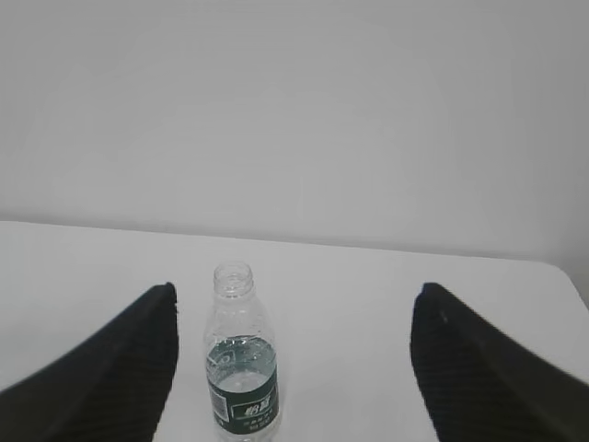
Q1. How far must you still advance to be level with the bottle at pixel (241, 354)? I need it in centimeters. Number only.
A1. 17

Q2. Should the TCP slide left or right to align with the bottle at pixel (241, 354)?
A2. left

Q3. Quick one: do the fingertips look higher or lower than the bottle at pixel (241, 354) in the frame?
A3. higher

